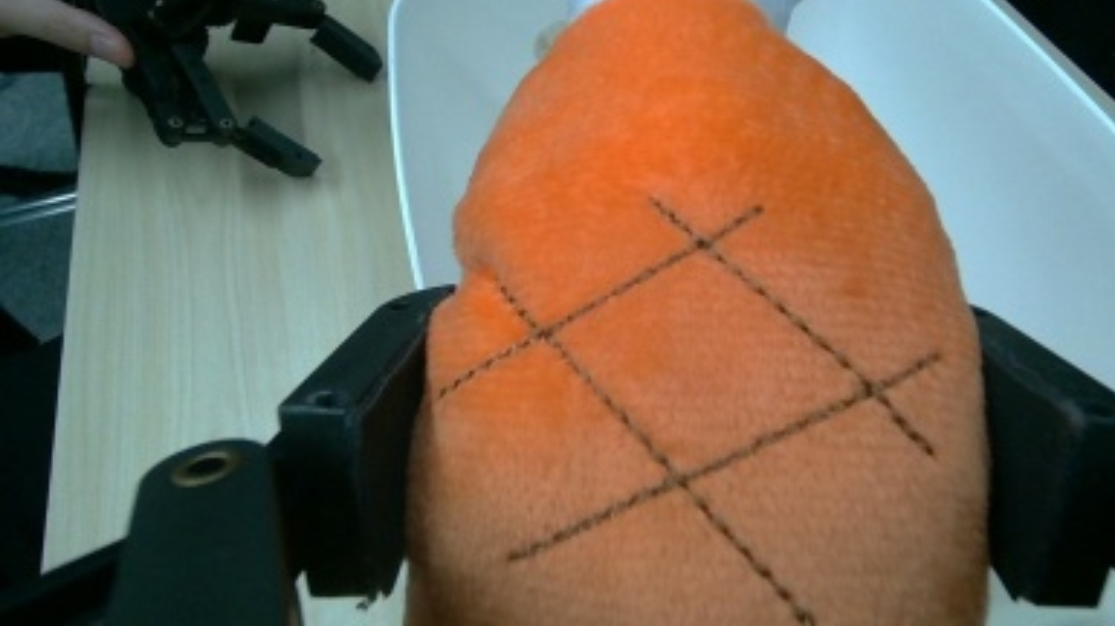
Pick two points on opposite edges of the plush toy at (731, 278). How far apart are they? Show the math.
Actual span: about 5.7 cm
Edges: (464, 278), (957, 278)
Span in the image = 957 - 464 = 493 px
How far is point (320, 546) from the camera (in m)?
0.067
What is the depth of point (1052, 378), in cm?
6.8
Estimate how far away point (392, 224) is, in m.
0.347
